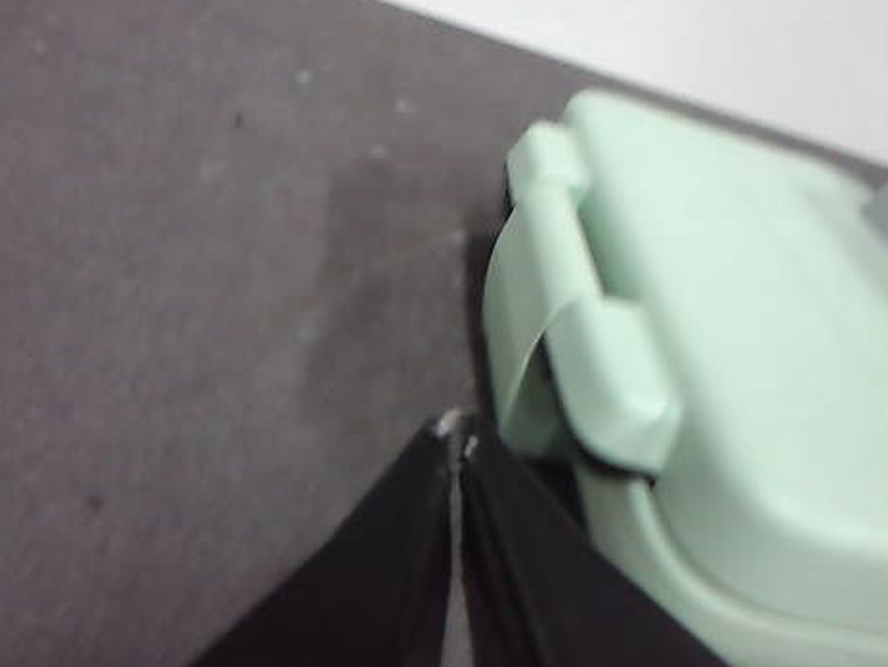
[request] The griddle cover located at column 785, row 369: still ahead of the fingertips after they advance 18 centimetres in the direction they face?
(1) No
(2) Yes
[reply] (1) No
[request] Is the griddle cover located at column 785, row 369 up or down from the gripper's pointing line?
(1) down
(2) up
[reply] (1) down
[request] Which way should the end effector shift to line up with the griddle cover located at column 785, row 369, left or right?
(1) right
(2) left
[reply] (1) right
